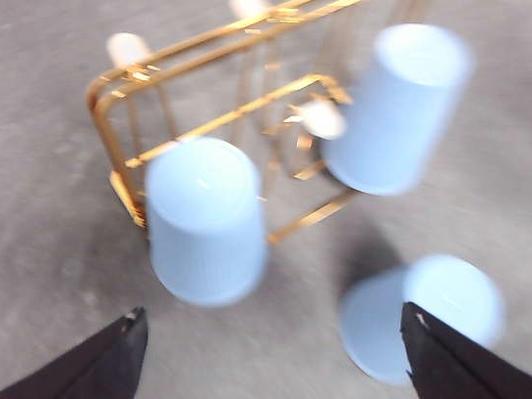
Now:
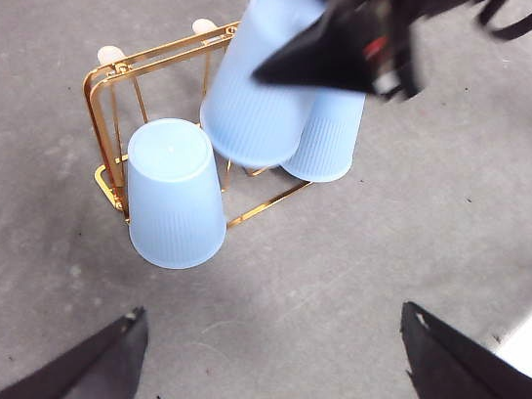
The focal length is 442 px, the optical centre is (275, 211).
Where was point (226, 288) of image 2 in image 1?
[264, 319]
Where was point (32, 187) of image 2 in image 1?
[40, 193]
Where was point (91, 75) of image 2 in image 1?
[99, 82]
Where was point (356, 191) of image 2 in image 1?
[419, 197]
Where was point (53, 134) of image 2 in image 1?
[63, 126]
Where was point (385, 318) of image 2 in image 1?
hidden
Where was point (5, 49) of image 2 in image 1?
[7, 19]
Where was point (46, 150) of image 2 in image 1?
[55, 146]
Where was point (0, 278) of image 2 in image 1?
[5, 305]
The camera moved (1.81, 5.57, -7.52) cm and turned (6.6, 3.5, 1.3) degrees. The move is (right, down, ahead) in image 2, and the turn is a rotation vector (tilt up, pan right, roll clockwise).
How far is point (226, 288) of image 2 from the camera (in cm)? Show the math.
Match in image 1: (264, 319)
Lens distortion: small
Without the rotation = (264, 319) rotated by (-6.6, -3.5, -1.3) degrees = (239, 376)
Parallax in y = 376 - 288 = 88 px
Pixels from centre = 376 - 211 = 165 px
Depth = (focal length * move down - pixels from centre * move ahead) / parallax = (442 * 5.57 - 165 * (-7.52)) / 88 = (2461.94 - (-1240.8)) / 88 = 3702.74 / 88 = 42.1 cm
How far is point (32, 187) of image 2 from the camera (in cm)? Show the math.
Match in image 1: (40, 193)
Lens distortion: small
Without the rotation = (40, 193) rotated by (-6.6, -3.5, -1.3) degrees = (4, 250)
Parallax in y = 250 - 187 = 63 px
Pixels from centre = 250 - 211 = 39 px
Depth = (focal length * move down - pixels from centre * move ahead) / parallax = (442 * 5.57 - 39 * (-7.52)) / 63 = (2461.94 - (-293.28)) / 63 = 2755.22 / 63 = 43.7 cm
